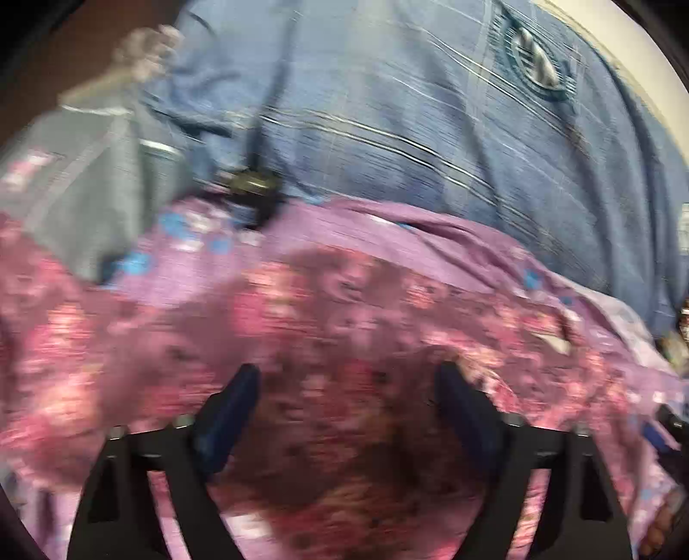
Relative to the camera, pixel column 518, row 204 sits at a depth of 22.1 centimeters.
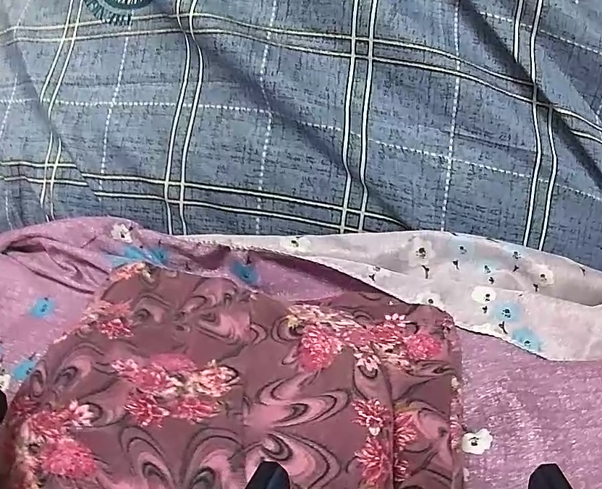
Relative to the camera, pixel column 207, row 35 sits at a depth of 35.7 centimeters.
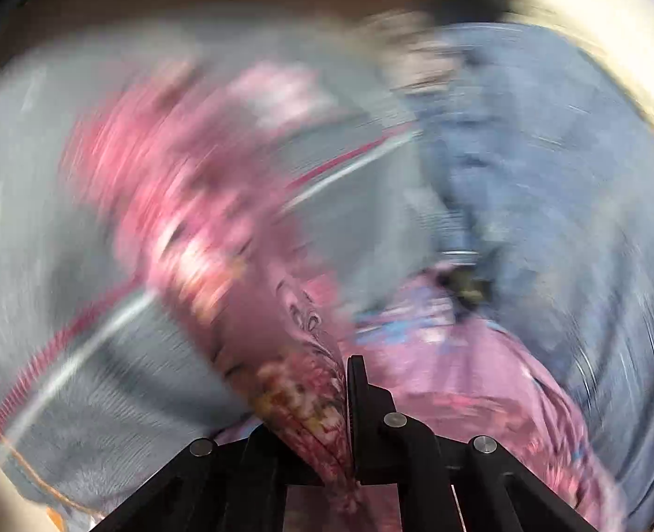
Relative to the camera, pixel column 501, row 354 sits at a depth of 30.7 centimeters.
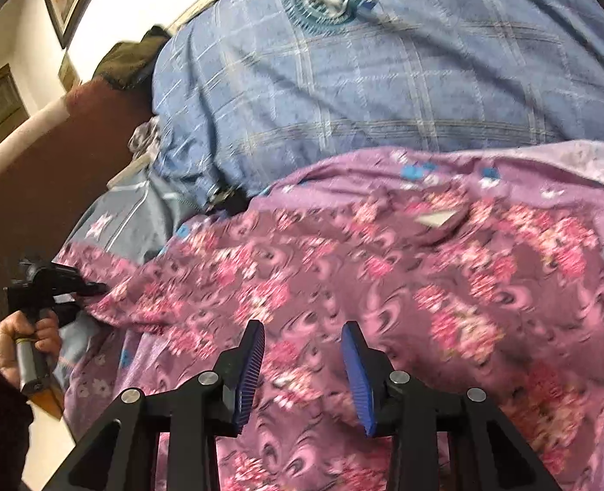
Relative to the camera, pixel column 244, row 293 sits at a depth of 24.2 centimeters.
